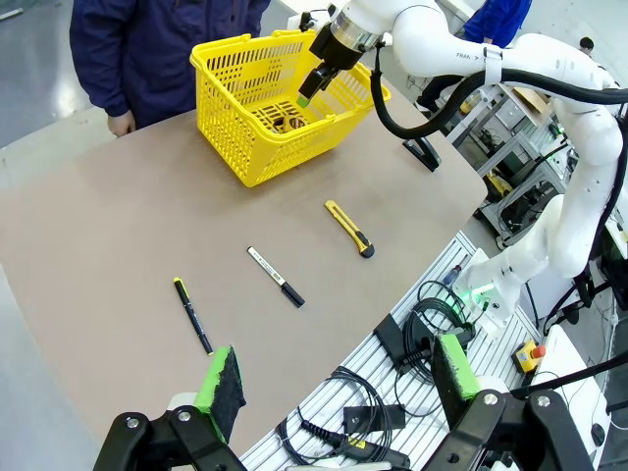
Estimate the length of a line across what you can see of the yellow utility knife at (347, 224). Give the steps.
Actual span ~ 14.5 cm
Edges: (330, 200), (371, 256)
Span in pixels = sqrt((371 - 330)**2 + (256 - 200)**2) = 69 px
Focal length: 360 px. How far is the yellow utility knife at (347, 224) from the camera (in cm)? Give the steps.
Depth = focal length * actual span / span in pixels = 360 * 14.5 / 69 = 75.7 cm
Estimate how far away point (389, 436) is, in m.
0.672
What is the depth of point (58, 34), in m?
1.801
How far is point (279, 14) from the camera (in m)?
2.182
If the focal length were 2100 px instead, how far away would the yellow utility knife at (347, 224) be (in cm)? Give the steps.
Depth = focal length * actual span / span in pixels = 2100 * 14.5 / 69 = 441.3 cm
